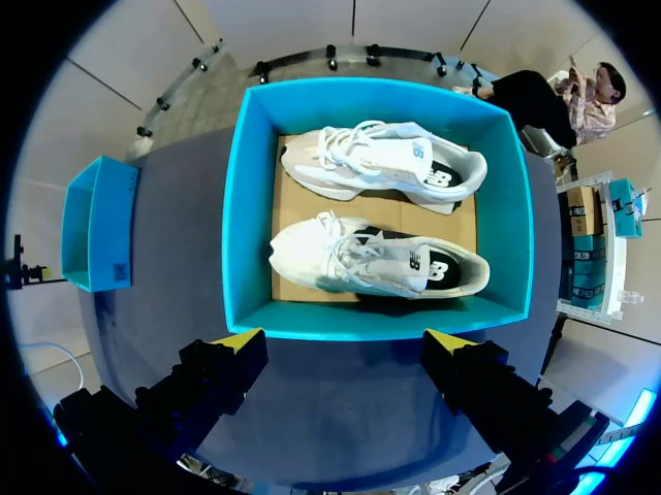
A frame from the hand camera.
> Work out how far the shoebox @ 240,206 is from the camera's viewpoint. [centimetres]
approximately 22.4 centimetres
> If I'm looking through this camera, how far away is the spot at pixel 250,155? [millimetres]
approximately 235 millimetres
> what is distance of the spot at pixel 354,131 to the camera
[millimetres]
approximately 238 millimetres
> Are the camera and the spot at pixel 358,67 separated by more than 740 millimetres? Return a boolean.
true
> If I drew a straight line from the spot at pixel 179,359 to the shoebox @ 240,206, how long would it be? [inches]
approximately 16.2 inches
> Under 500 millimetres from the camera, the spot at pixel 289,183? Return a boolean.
true
